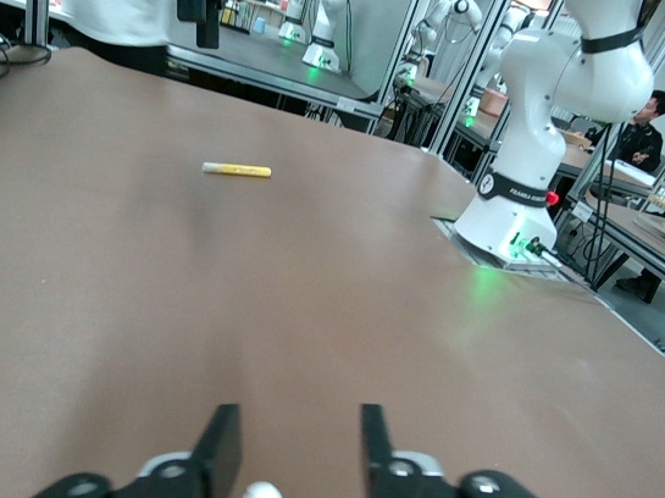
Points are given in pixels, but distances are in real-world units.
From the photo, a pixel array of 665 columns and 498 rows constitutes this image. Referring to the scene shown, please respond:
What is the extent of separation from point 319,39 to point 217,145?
173.7 cm

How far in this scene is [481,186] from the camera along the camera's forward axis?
91.1cm

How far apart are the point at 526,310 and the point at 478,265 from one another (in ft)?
0.431

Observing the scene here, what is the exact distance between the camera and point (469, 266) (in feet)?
2.739

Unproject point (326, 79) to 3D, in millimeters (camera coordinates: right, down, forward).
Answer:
(-30, -801, 2239)

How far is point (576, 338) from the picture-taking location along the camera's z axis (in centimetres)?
72.2

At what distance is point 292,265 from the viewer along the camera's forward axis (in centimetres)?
64.2

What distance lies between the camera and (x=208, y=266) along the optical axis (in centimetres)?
57.5

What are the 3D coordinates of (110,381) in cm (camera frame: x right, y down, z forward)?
(-18.2, 10.8, 38.3)

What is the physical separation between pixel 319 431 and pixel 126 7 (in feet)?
4.254

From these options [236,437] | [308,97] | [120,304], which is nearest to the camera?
[236,437]

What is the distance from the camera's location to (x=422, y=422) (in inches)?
18.02

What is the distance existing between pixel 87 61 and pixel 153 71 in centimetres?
19.1

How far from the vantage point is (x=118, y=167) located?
2.419ft

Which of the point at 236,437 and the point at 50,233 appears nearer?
the point at 236,437

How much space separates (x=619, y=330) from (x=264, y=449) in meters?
0.688

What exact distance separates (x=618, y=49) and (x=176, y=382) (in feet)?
2.435

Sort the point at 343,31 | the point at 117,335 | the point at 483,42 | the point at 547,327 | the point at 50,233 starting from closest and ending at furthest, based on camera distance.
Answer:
the point at 117,335 < the point at 50,233 < the point at 547,327 < the point at 483,42 < the point at 343,31

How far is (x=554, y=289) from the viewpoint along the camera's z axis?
87.0 centimetres

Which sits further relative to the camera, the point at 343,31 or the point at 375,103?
the point at 343,31

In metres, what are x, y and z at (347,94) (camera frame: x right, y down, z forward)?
(0.064, -0.680, 2.083)

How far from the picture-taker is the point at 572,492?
0.440m

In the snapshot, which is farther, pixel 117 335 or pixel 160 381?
pixel 117 335
